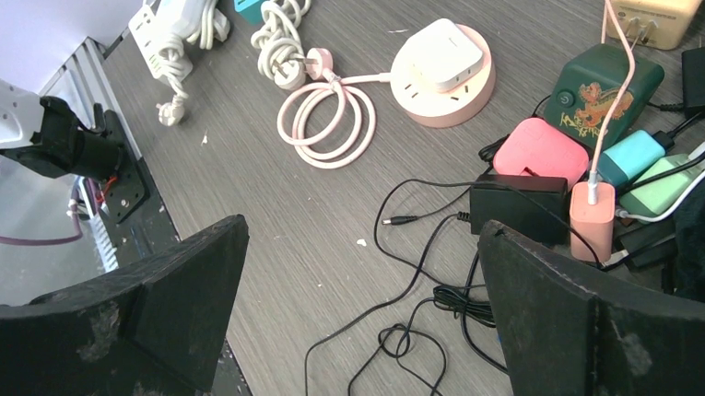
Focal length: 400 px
Query: After giving the photo a quarter turn to the right, is the gripper below or above the green adapter at (594, 71)?
1. below
2. above
Result: 2. above
Query: Suppose the black adapter at (497, 204) is slid to the left in the camera's view while the gripper stays still. Relative to the gripper, is the black adapter at (497, 204) moving toward it or away from it?
1. toward it
2. away from it
Result: 1. toward it
Query: To close the sideways distance to the black adapter at (497, 204), should the arm shift right or left as seen by the wrist camera?
1. right
2. left
Result: 1. right
Query: If the gripper swept sideways toward the green adapter at (594, 71), which of its sides, right or left, would the gripper reach first, as seen from the camera?
1. right
2. left
Result: 2. left
